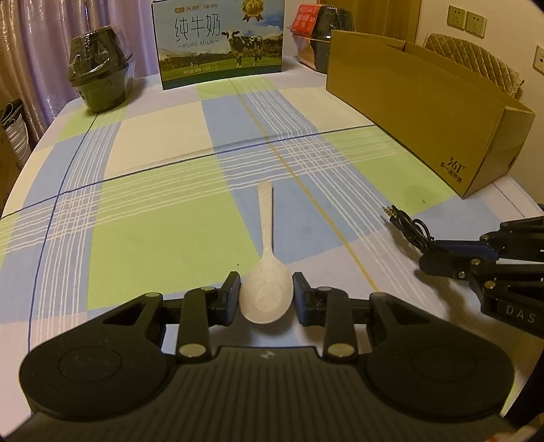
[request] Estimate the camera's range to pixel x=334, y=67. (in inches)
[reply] 15.6 inches from the camera.
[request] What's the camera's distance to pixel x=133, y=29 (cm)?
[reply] Looks like 93.3 centimetres.
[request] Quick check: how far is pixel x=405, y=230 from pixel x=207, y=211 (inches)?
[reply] About 6.8 inches, straight-line.
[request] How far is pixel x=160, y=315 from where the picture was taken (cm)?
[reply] About 8.7 centimetres from the camera.
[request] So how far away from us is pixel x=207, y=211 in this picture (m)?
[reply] Its depth is about 0.228 metres.
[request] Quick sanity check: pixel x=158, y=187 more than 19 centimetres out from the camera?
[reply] Yes
